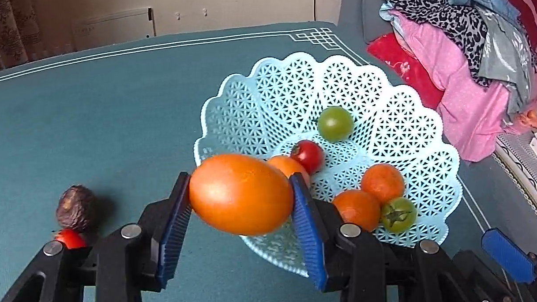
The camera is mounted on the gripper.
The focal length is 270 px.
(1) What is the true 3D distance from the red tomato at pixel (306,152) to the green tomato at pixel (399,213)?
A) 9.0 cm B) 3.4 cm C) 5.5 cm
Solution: A) 9.0 cm
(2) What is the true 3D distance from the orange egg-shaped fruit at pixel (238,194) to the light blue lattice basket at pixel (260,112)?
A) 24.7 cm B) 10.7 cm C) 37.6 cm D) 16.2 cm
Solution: D) 16.2 cm
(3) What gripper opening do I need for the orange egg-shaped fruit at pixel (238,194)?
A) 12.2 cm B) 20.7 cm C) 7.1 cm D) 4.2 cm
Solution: D) 4.2 cm
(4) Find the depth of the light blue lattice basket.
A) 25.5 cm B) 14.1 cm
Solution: A) 25.5 cm
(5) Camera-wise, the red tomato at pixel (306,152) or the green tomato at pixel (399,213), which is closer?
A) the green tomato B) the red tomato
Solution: A) the green tomato
